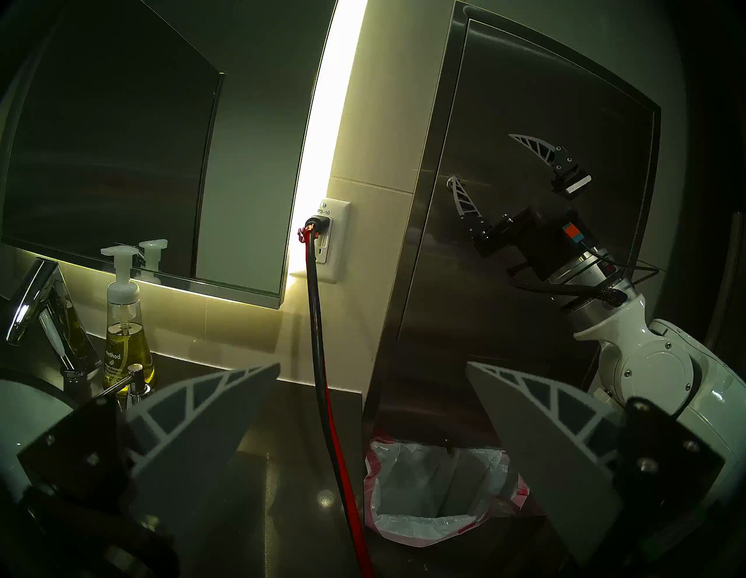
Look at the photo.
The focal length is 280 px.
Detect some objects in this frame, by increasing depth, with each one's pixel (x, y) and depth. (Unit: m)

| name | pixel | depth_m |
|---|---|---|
| chrome faucet | [136, 384] | 0.303 |
| clear soap dispenser bottle | [126, 345] | 0.342 |
| white electrical outlet | [329, 245] | 0.414 |

